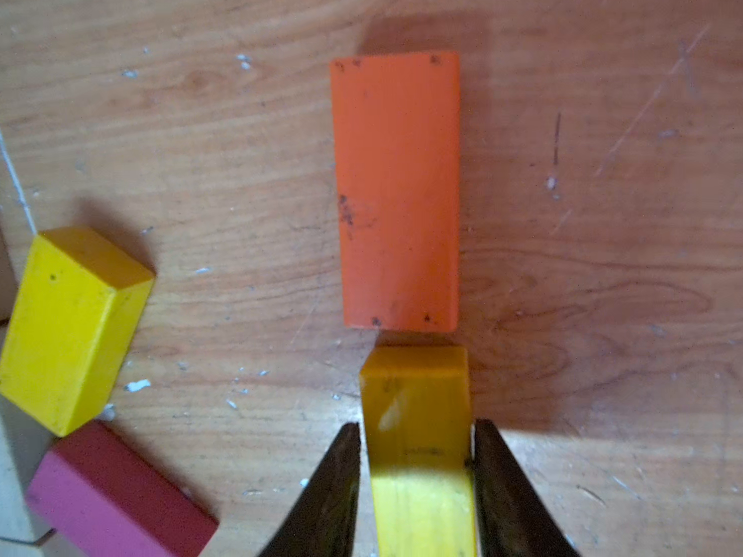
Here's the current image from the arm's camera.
Treating the image as a 2D array with row 0 at the bottom, is the yellow block at pixel <85, 288> in a higher-numbered row than the printed plain block at pixel <99, 492>?
yes
If this photo were converted to a disparity image with closer points shown lighter, which would be darker, the orange block at pixel <394, 93> or the printed plain block at pixel <99, 492>?
the printed plain block
Which way in the image would the orange block at pixel <394, 93> need to slide to cover the yellow block at pixel <85, 288>, right or left?
left
Consider two claims. First: the orange block at pixel <394, 93> is farther from the lens than the printed plain block at pixel <99, 492>. Second: the printed plain block at pixel <99, 492> is farther from the lens than the orange block at pixel <394, 93>. Which one is correct, the first claim or the second claim?
the second claim
Viewing the camera frame through a mirror by mistake, on which side of the gripper would the printed plain block at pixel <99, 492> seem to be, left or right?
right
